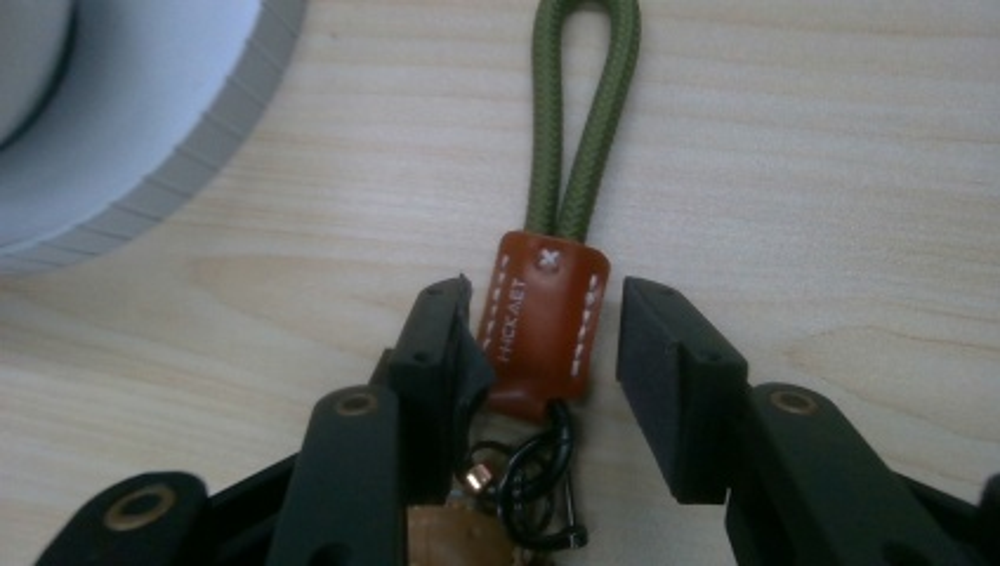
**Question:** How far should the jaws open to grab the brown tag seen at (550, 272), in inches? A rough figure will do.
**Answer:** A grasp on the brown tag seen at (550, 272) requires a jaw opening of about 1 in.

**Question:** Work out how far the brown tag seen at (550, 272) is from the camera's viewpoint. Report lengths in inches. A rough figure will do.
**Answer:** The brown tag seen at (550, 272) sits 4 in from the camera.

